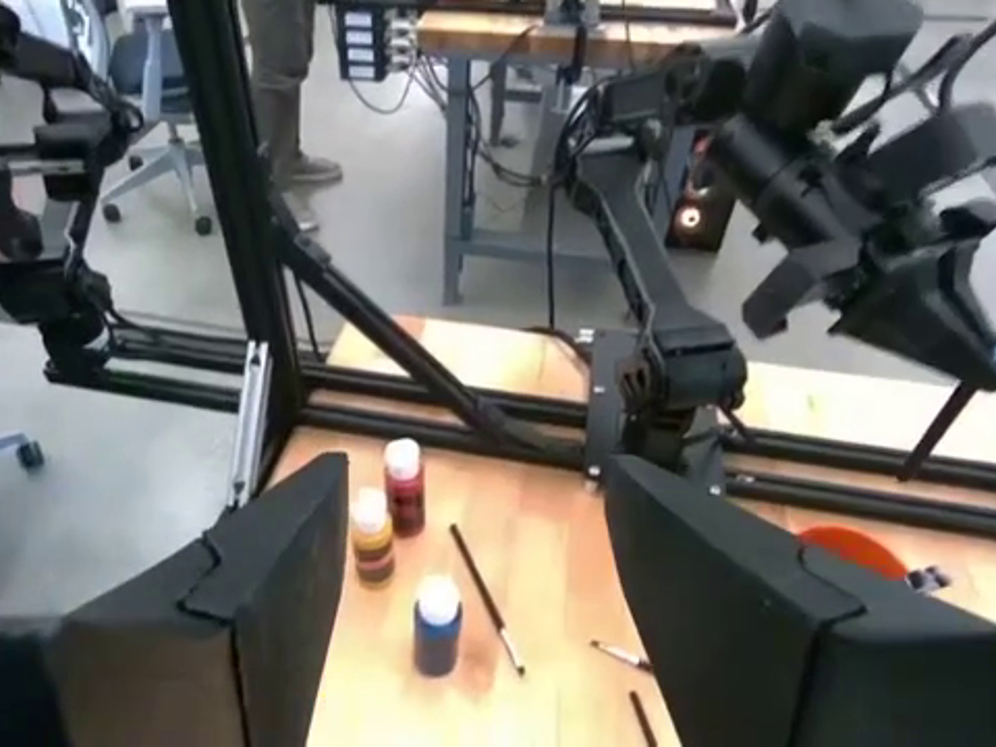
Query: If the end effector wanted to touch the white cap at pixel (436,592), how should it shift along each of its own axes? Round it. Tell me briefly.
Result: 0in left, 10in down and 11in forward, gripper frame.
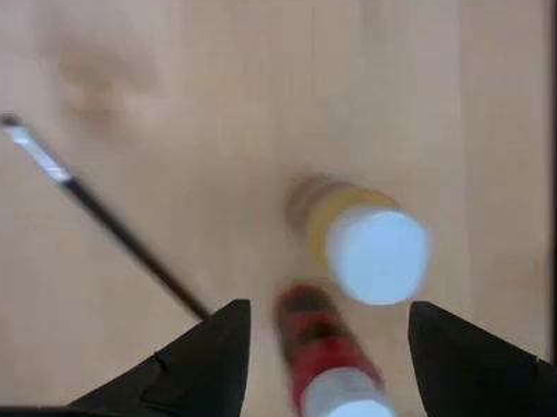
Query: If the end effector wanted to touch the yellow-ochre paint bottle, how should it shift along each of its own axes? Round it. Tell me briefly.
Result: 0in right, 0in up and 1in forward, gripper frame.
